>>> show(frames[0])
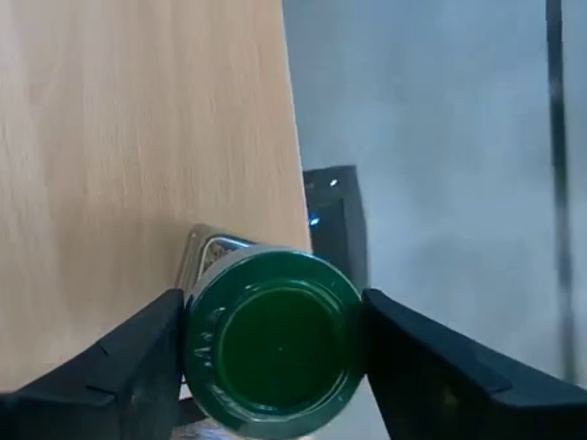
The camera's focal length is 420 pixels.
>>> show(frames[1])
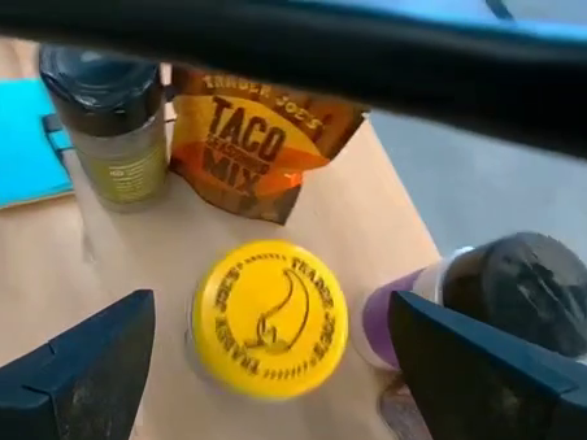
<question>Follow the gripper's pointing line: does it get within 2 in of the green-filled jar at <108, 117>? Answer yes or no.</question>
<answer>no</answer>
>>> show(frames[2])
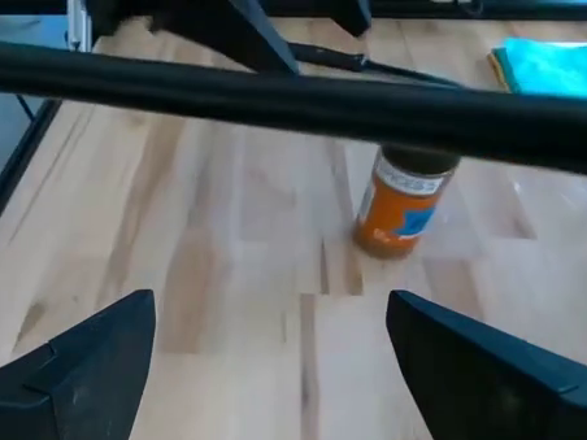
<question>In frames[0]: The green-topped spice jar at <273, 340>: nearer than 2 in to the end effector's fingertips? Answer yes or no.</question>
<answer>yes</answer>
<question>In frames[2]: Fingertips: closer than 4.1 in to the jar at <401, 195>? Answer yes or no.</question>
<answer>no</answer>
